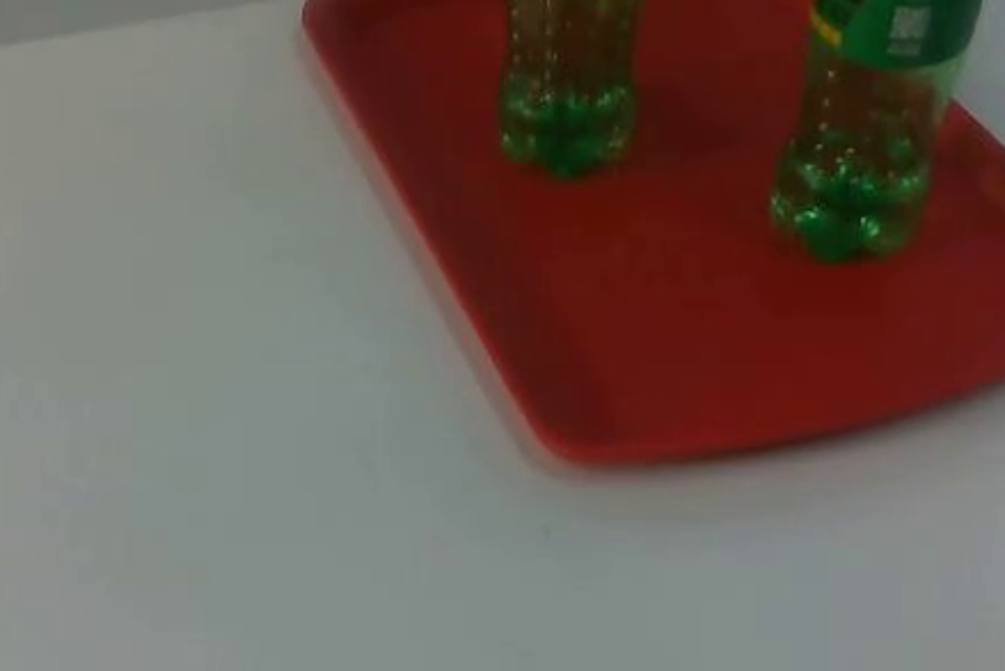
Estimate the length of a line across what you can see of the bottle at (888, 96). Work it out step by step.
Real size: about 5.3 cm
Edge pixels: (807, 76), (945, 110)
Size in the image = sqrt((945 - 807)^2 + (110 - 76)^2) = 142 px
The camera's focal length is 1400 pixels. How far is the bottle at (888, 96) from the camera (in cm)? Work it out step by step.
Depth = focal length * real size / size in the image = 1400 * 5.3 / 142 = 52.3 cm
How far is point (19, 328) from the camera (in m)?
0.576
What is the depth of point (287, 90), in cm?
68.2
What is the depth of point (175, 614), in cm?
48.2
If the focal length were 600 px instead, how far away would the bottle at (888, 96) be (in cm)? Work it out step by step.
Depth = focal length * real size / size in the image = 600 * 5.3 / 142 = 22.4 cm
